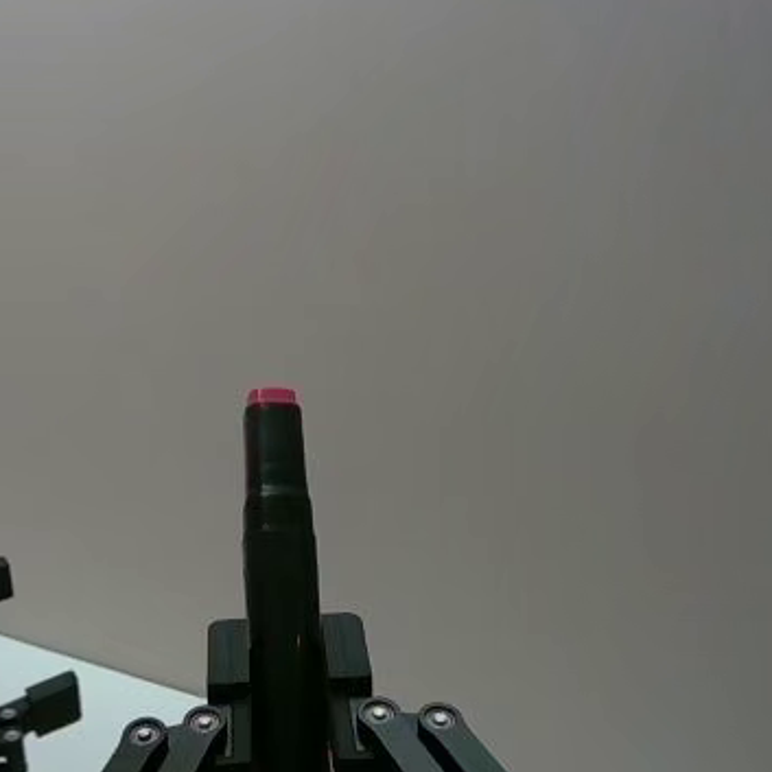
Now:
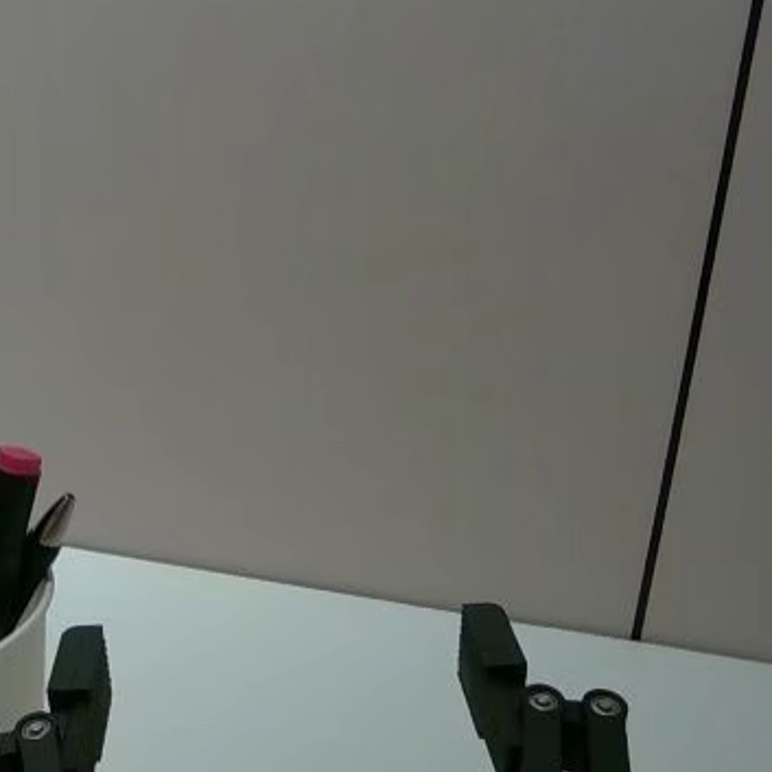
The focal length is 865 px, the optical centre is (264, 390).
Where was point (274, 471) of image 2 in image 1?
[528, 689]
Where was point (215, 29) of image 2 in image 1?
[492, 306]
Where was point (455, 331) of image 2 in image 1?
[716, 581]
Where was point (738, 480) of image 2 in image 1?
out of view
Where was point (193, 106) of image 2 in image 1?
[469, 367]
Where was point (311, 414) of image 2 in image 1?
[567, 642]
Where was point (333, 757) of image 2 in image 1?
out of view
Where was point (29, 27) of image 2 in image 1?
[328, 295]
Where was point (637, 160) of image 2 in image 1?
out of view
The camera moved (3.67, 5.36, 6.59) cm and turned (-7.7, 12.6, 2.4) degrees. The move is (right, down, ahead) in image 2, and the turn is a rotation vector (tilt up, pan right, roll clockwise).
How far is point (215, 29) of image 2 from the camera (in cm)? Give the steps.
Same point in image 1: (492, 306)
Lens distortion: small
With the camera's turn undone = (492, 306) rotated by (7.7, -12.6, -2.4) degrees = (293, 185)
Disparity in y = 185 - 29 = 156 px
Pixels from centre = 185 - 390 = -205 px
Depth = (focal length * move down - pixels from centre * move ahead) / disparity = (865 * 5.36 - (-205) * 6.59) / 156 = (4636.4 - (-1350.95)) / 156 = 5987.35 / 156 = 38.4 cm
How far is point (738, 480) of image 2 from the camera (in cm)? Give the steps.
Same point in image 1: out of view, so can't triangulate
Depth: about 38.1 cm
